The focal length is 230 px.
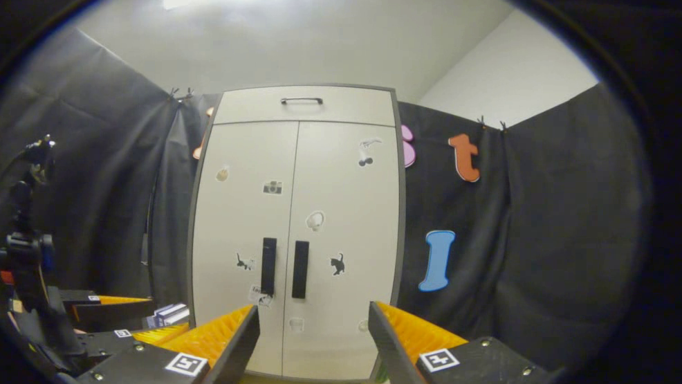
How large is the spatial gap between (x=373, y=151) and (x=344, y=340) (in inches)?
21.23

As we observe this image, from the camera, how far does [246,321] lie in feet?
0.352

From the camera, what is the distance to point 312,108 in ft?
1.901

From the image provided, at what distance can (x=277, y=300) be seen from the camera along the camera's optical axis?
0.430 metres

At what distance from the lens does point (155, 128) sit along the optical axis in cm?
74.6

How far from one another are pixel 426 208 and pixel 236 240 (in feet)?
2.600

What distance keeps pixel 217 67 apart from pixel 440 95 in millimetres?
2541

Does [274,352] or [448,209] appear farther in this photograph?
[448,209]

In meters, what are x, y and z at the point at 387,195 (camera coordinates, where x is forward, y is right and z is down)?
(0.524, 0.113, 0.008)

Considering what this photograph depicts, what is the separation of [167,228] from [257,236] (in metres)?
0.654

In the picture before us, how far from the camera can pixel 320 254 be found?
0.470m

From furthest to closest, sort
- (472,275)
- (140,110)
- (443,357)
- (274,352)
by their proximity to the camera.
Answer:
1. (472,275)
2. (140,110)
3. (274,352)
4. (443,357)

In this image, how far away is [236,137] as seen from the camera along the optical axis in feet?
1.745

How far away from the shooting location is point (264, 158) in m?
0.522

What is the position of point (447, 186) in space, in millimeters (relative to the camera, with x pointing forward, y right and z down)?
(979, 515, -41)

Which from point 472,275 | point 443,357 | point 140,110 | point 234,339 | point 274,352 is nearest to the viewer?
point 443,357

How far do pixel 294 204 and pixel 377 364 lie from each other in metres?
0.536

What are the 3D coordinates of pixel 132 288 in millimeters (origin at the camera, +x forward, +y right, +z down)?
(548, -903, 455)

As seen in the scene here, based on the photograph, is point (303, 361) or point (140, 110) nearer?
point (303, 361)

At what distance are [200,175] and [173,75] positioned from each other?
2448 mm

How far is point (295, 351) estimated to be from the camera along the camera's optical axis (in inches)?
15.66

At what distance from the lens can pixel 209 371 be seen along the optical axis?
0.159ft

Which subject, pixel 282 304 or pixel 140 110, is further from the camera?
pixel 140 110
